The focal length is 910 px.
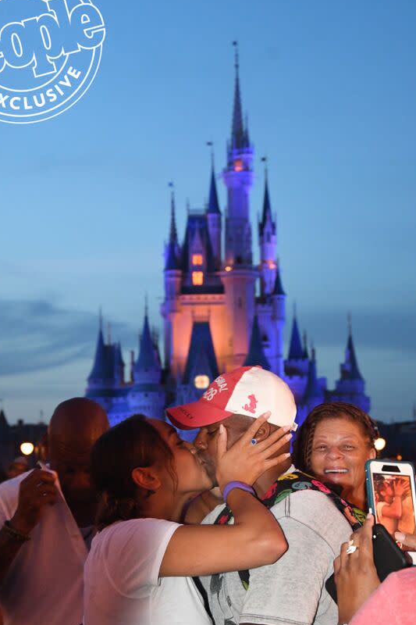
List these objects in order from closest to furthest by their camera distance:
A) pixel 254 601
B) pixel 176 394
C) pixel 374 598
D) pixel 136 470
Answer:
pixel 374 598 < pixel 254 601 < pixel 136 470 < pixel 176 394

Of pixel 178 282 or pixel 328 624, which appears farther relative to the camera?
pixel 178 282

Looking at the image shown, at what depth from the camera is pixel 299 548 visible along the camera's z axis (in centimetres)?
221

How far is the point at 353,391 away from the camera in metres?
79.7

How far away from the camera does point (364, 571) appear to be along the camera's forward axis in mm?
1959

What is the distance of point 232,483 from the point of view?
2.40 meters

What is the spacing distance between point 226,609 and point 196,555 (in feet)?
0.98

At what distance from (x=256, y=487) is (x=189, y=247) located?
7526 centimetres

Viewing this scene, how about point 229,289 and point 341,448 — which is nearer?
point 341,448

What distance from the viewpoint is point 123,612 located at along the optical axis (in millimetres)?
2399

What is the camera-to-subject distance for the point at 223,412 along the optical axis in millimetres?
2529

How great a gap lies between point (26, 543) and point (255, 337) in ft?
213

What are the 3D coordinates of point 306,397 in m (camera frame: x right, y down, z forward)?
(8.21, 7.07, 75.76)

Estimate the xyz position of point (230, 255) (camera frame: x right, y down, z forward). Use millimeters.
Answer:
(1902, -4755, 76647)

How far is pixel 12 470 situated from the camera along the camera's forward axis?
9.60 m

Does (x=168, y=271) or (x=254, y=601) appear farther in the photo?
(x=168, y=271)

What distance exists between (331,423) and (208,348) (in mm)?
69664

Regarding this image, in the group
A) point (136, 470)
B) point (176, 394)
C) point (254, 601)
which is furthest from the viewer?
point (176, 394)

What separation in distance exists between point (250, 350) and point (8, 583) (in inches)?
2552

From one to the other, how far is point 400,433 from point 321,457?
7878cm

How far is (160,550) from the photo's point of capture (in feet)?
7.64

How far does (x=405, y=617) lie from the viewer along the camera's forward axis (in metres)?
1.49

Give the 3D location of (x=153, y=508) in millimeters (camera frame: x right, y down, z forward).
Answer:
(-160, 576, 2645)
